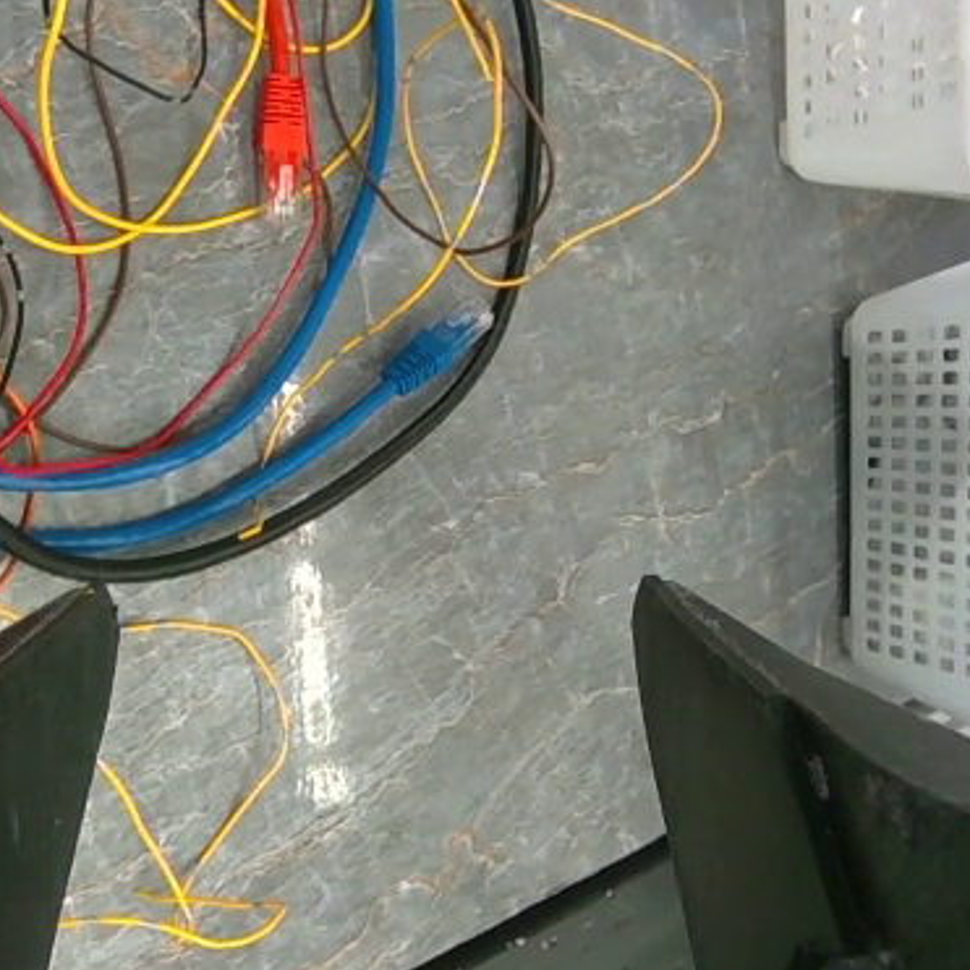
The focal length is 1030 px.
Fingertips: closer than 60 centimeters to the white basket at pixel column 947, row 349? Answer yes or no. yes
